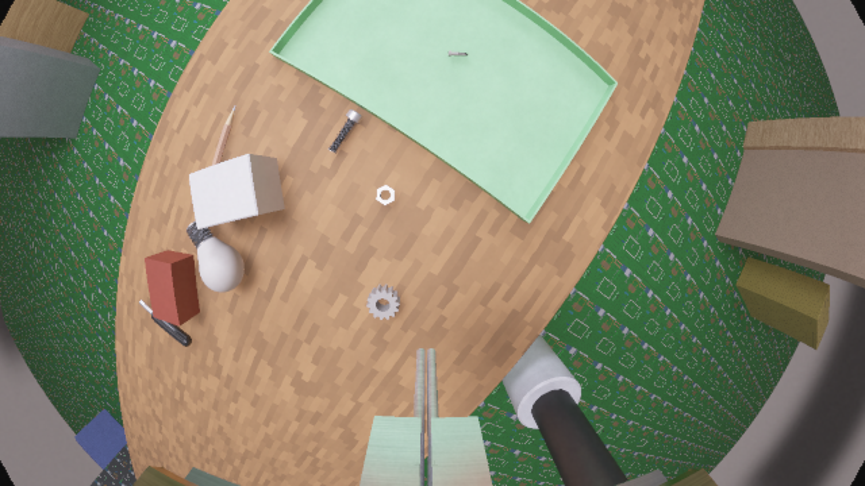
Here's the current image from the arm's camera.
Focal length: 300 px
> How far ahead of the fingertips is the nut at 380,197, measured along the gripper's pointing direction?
16.6 centimeters
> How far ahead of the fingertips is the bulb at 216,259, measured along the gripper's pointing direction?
12.4 centimeters
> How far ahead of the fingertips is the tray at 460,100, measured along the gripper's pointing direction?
17.2 centimeters
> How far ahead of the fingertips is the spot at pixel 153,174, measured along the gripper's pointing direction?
16.2 centimeters
